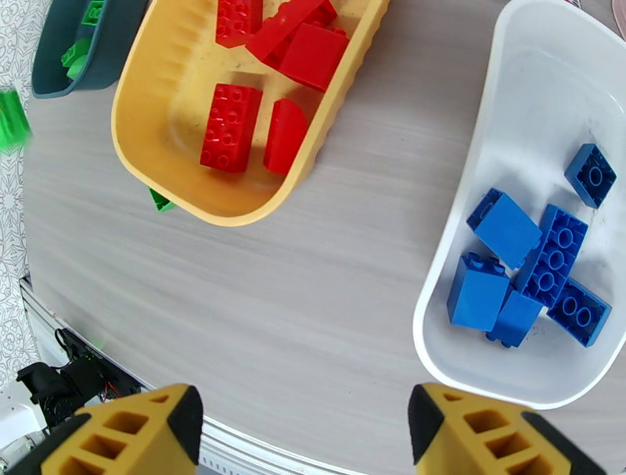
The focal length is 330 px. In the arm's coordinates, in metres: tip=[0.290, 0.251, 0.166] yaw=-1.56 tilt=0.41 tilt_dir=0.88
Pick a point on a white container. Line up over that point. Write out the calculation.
White container: pixel (555, 86)
Spot straight below the gripper: (383, 266)
Error right in the image ≈ 0.130 m
Error up in the image ≈ 0.139 m
Image right, in the arm's axes = (cos(yaw), sin(yaw)) = (cos(-1.56), sin(-1.56)) = (0.011, -1.000)
Image up, in the arm's axes = (-sin(yaw), cos(yaw)) = (1.000, 0.011)
Move = error right × image right + error up × image up = 0.130 × (0.011, -1.000) + 0.139 × (1.000, 0.011) = (0.140, -0.128) m
New position = tip + move = (0.290, 0.251) + (0.140, -0.128) = (0.430, 0.123) m
Distance to move = √(0.140² + (-0.128)²) = 0.190 m
Lined up to begin with (within 0.02 m)? 0.190 ≥ 0.02, so no
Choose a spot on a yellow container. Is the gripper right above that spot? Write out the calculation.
Yellow container: pixel (174, 68)
Spot straight below the gripper: (383, 266)
Error right in the image ≈ -0.163 m
Error up in the image ≈ 0.161 m
Image right, in the arm's axes = (cos(yaw), sin(yaw)) = (cos(-1.56), sin(-1.56)) = (0.011, -1.000)
Image up, in the arm's axes = (-sin(yaw), cos(yaw)) = (1.000, 0.011)
Move = error right × image right + error up × image up = -0.163 × (0.011, -1.000) + 0.161 × (1.000, 0.011) = (0.159, 0.165) m
New position = tip + move = (0.290, 0.251) + (0.159, 0.165) = (0.449, 0.416) m
Distance to move = √(0.159² + 0.165²) = 0.229 m
Lined up (within 0.02 m)? 0.229 ≥ 0.02, so no
